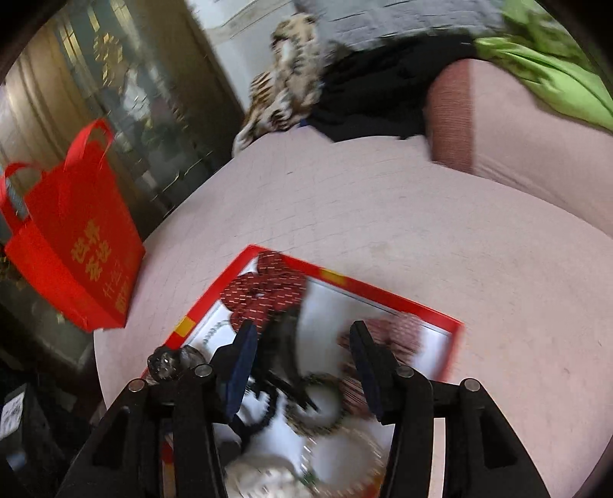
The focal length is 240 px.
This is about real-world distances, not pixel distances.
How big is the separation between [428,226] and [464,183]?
0.442ft

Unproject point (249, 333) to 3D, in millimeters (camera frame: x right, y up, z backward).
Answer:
(-25, -32, -105)

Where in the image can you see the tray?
(387, 297)

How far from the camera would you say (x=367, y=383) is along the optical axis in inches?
3.16

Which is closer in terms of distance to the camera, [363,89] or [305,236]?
[305,236]

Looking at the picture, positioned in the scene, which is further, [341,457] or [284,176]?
[284,176]

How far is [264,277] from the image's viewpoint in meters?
0.24

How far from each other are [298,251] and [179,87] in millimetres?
944

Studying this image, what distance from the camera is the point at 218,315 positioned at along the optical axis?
0.27m

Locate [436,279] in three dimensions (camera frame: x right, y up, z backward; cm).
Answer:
(14.0, -1.5, -21.9)

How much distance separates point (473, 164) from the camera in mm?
310

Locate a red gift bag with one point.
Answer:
[73, 238]

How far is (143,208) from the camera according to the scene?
30.90 inches

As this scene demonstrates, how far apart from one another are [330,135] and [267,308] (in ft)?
1.44

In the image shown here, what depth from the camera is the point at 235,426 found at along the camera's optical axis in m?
0.17

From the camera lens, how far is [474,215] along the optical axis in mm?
251

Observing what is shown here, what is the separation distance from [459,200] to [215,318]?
14.54 inches

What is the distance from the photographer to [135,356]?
0.899 feet

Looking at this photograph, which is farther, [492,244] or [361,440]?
[492,244]
